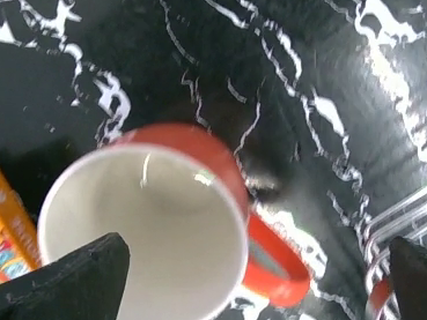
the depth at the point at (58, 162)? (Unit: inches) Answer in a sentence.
The estimated depth of the point at (58, 162) from the camera is 11.2 in.
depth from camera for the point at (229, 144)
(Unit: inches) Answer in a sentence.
As far as I can tell, the point at (229, 144) is 10.6 in from the camera.
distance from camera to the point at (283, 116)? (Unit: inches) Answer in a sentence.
Looking through the camera, the point at (283, 116) is about 10.3 in away.
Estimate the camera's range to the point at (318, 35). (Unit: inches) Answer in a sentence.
Looking through the camera, the point at (318, 35) is about 9.8 in away.
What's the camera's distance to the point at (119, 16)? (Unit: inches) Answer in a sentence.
Seen from the camera, the point at (119, 16) lies at a depth of 10.2 in.
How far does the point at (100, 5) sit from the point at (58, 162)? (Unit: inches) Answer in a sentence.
The distance of the point at (58, 162) from the point at (100, 5) is about 3.8 in.
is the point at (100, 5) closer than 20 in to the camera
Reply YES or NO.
YES.
